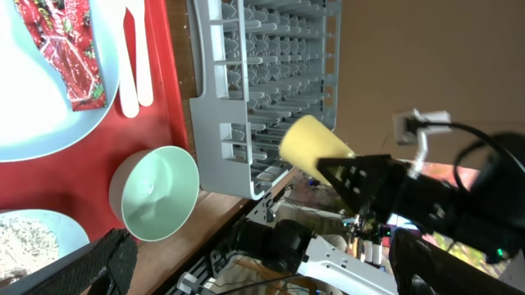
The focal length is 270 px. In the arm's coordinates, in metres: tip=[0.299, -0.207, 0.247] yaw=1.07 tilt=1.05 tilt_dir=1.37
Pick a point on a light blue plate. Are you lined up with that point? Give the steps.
Light blue plate: pixel (43, 127)
Going straight down, the gripper lands at: (10, 157)
Offset right in the picture ≈ 0.030 m
Offset up in the picture ≈ 0.021 m
Picture right, in the arm's axes = (cos(yaw), sin(yaw)) = (cos(1.07), sin(1.07)) = (0.480, 0.877)
Picture up, in the arm's axes = (-sin(yaw), cos(yaw)) = (-0.877, 0.480)
Move = offset right * picture right + offset up * picture up = 0.030 * (0.480, 0.877) + 0.021 * (-0.877, 0.480) = (-0.004, 0.036) m
New position = tip + move = (0.299, -0.207) + (-0.004, 0.036) = (0.295, -0.171) m
Length of the move = sqrt((-0.004)^2 + 0.036^2) = 0.036 m
Lined up (within 0.02 m)? 0.036 >= 0.02, so no
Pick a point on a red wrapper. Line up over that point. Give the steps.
Red wrapper: pixel (57, 20)
Going straight down, the gripper lands at: (10, 157)
Offset right in the picture ≈ 0.049 m
Offset up in the picture ≈ 0.116 m
Picture right, in the arm's axes = (cos(yaw), sin(yaw)) = (cos(1.07), sin(1.07)) = (0.480, 0.877)
Picture up, in the arm's axes = (-sin(yaw), cos(yaw)) = (-0.877, 0.480)
Move = offset right * picture right + offset up * picture up = 0.049 * (0.480, 0.877) + 0.116 * (-0.877, 0.480) = (-0.078, 0.099) m
New position = tip + move = (0.299, -0.207) + (-0.078, 0.099) = (0.221, -0.108) m
Length of the move = sqrt((-0.078)^2 + 0.099^2) = 0.126 m
Lined up before the move (within 0.02 m)? 0.126 >= 0.02, so no
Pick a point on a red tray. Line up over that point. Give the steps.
Red tray: pixel (59, 183)
Going straight down, the gripper lands at: (10, 157)
Offset right in the picture ≈ 0.039 m
Offset up in the picture ≈ -0.037 m
Picture right, in the arm's axes = (cos(yaw), sin(yaw)) = (cos(1.07), sin(1.07)) = (0.480, 0.877)
Picture up, in the arm's axes = (-sin(yaw), cos(yaw)) = (-0.877, 0.480)
Move = offset right * picture right + offset up * picture up = 0.039 * (0.480, 0.877) + (-0.037) * (-0.877, 0.480) = (0.051, 0.016) m
New position = tip + move = (0.299, -0.207) + (0.051, 0.016) = (0.350, -0.191) m
Length of the move = sqrt(0.051^2 + 0.016^2) = 0.053 m
Lined up before the move (within 0.02 m)? 0.053 >= 0.02, so no
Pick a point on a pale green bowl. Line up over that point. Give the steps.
Pale green bowl: pixel (153, 187)
Going straight down, the gripper lands at: (10, 157)
Offset right in the picture ≈ 0.148 m
Offset up in the picture ≈ -0.075 m
Picture right, in the arm's axes = (cos(yaw), sin(yaw)) = (cos(1.07), sin(1.07)) = (0.480, 0.877)
Picture up, in the arm's axes = (-sin(yaw), cos(yaw)) = (-0.877, 0.480)
Move = offset right * picture right + offset up * picture up = 0.148 * (0.480, 0.877) + (-0.075) * (-0.877, 0.480) = (0.137, 0.094) m
New position = tip + move = (0.299, -0.207) + (0.137, 0.094) = (0.436, -0.113) m
Length of the move = sqrt(0.137^2 + 0.094^2) = 0.166 m
Lined up before the move (within 0.02 m)? 0.166 >= 0.02, so no
